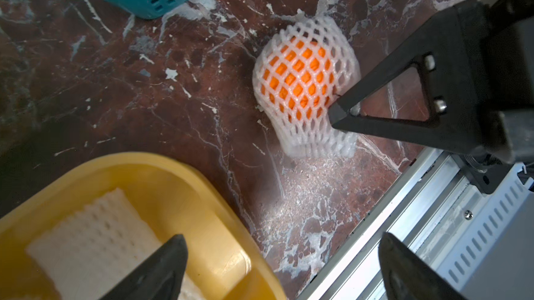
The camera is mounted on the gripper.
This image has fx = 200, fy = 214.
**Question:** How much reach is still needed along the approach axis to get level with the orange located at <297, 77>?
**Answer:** 8.3cm

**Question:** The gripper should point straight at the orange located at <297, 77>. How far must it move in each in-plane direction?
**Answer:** 1.2cm to the right and 5.4cm up

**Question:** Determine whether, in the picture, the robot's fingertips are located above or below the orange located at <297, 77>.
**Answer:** below

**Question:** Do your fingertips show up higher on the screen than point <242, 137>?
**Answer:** no

